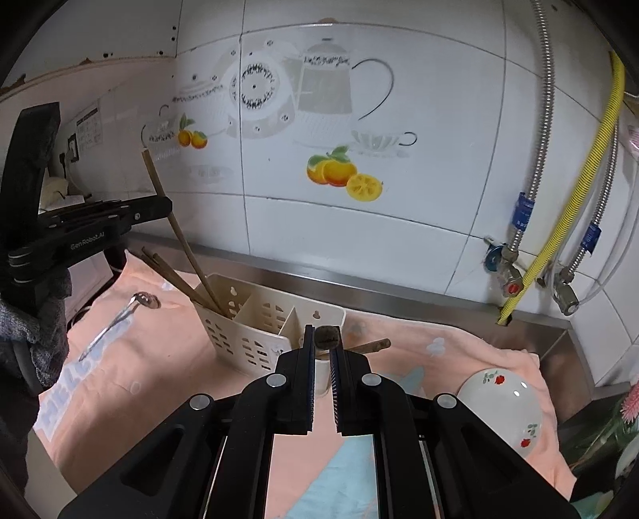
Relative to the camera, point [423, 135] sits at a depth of 23.4 cm.
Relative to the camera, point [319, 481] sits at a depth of 23.0 cm.
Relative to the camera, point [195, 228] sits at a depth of 41.4 cm.
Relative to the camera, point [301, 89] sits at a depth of 23.6 cm.
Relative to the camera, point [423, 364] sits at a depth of 37.5 cm.
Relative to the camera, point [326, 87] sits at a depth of 22.9 cm.
